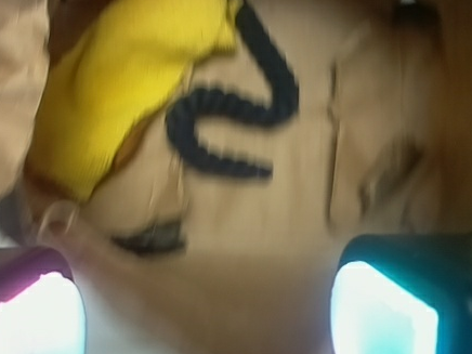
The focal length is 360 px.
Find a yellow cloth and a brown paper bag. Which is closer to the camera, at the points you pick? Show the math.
Yellow cloth: pixel (134, 53), depth ≈ 22.8 cm
Brown paper bag: pixel (470, 94), depth ≈ 15.8 cm
Compare the depths: 15.8 < 22.8
Answer: brown paper bag
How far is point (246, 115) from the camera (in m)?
0.230
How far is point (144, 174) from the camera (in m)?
0.234
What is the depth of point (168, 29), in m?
0.226
